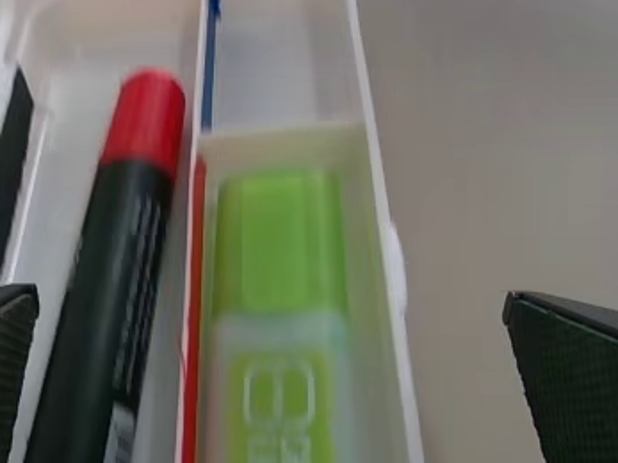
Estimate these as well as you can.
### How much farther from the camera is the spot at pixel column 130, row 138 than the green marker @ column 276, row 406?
About 4.0 centimeters.

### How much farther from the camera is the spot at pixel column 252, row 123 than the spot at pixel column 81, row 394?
About 5.3 centimeters.

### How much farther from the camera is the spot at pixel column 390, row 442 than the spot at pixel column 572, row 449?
About 3.1 centimeters.

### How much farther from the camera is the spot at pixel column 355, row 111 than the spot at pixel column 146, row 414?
About 3.3 centimeters.

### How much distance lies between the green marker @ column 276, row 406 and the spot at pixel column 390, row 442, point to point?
About 2.0 centimeters apart.

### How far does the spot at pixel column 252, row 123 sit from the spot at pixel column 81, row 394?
Approximately 8.2 centimeters.

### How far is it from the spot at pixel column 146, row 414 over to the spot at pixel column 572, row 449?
Roughly 8.1 centimeters.

